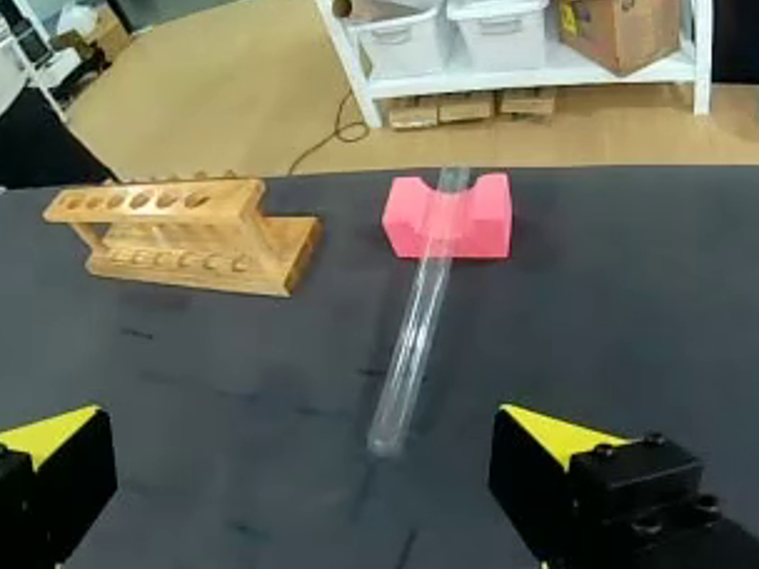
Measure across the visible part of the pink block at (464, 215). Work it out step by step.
Real size ≈ 8.4 cm
Opposite edges: (383, 215), (510, 215)
Size in the image = 510 - 383 = 127 px
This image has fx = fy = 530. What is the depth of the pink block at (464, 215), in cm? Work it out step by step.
Distance from the camera = focal length * real size / size in the image = 530 * 8.4 / 127 = 35.1 cm
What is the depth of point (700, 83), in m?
1.232
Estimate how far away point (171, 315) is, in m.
0.414
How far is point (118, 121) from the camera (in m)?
2.873
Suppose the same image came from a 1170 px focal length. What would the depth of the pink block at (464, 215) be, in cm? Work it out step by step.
Distance from the camera = focal length * real size / size in the image = 1170 * 8.4 / 127 = 77.4 cm
